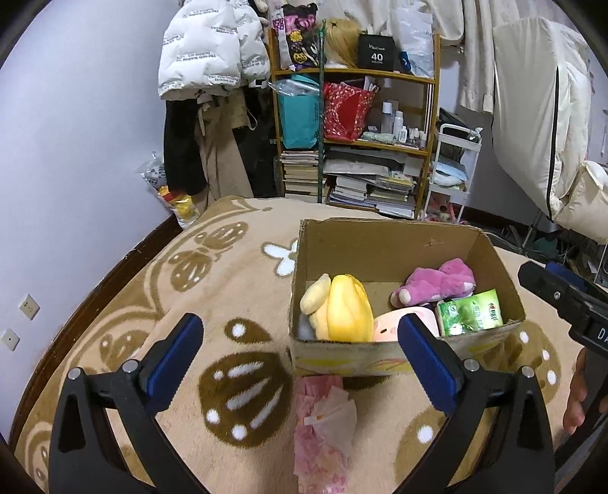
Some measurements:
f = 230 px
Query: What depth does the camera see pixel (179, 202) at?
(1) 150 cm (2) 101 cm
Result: (2) 101 cm
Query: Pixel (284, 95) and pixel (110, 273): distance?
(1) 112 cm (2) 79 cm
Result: (1) 112 cm
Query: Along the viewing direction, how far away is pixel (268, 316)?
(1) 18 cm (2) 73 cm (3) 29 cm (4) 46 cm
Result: (3) 29 cm
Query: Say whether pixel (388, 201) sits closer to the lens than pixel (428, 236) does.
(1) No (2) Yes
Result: (1) No
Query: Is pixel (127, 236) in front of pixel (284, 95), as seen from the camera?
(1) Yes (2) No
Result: (2) No
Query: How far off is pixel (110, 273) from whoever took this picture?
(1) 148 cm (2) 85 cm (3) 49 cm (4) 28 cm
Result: (2) 85 cm
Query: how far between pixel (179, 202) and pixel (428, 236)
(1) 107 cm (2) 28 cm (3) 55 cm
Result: (1) 107 cm
